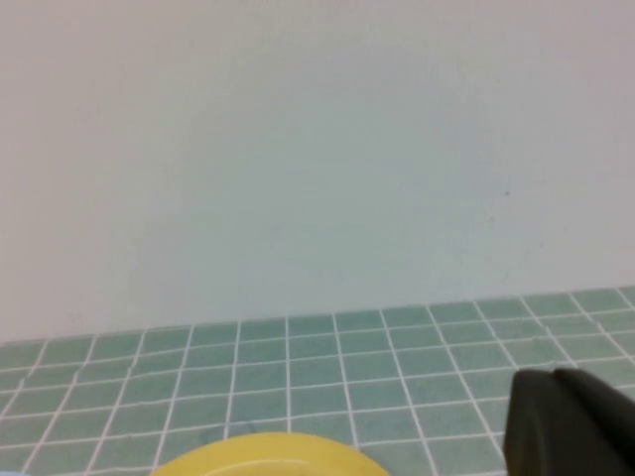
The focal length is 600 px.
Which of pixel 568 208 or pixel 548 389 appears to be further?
pixel 568 208

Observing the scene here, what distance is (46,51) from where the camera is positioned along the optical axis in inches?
19.91

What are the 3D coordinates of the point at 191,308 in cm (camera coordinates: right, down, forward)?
(-12.2, 6.4, 61.8)

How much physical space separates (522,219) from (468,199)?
6.0cm

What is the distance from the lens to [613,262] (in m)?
0.624

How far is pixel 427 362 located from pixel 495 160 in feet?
0.663

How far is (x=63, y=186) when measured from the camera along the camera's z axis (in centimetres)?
55.6

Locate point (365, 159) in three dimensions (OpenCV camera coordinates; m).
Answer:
(0.052, -0.082, 0.561)

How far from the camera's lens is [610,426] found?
0.089 metres

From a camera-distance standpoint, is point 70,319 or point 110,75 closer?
point 110,75

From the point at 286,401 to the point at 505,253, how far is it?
0.909 ft

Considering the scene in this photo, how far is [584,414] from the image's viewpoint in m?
0.093

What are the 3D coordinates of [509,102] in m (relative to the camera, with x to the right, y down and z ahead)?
(0.181, -0.131, 0.547)

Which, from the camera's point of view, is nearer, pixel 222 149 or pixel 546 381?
pixel 546 381

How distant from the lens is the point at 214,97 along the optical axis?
529mm

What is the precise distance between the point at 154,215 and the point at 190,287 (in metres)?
0.083

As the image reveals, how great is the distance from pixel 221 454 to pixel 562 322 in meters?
0.343

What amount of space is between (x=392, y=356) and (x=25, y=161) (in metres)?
0.374

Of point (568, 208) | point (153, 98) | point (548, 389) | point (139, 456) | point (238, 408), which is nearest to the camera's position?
point (548, 389)

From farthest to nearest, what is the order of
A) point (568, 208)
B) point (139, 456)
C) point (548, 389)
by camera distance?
point (568, 208) → point (139, 456) → point (548, 389)

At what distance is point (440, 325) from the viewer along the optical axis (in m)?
0.582

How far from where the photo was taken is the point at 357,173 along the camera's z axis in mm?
566

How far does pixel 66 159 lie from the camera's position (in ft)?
1.790
